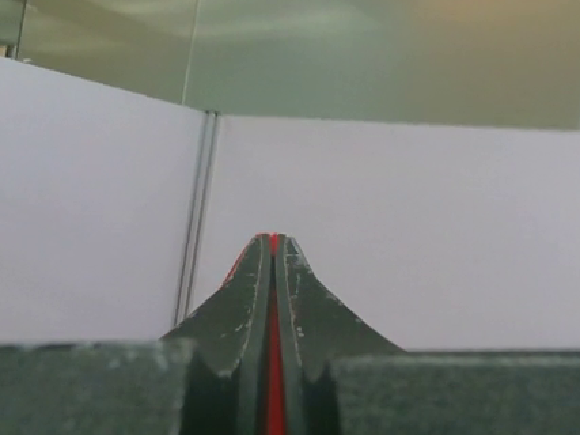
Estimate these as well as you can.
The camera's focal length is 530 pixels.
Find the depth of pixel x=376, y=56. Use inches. 40.0
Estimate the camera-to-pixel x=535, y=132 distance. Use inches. 30.3
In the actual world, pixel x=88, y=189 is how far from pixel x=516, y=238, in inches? 29.1
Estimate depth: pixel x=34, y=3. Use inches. 75.1
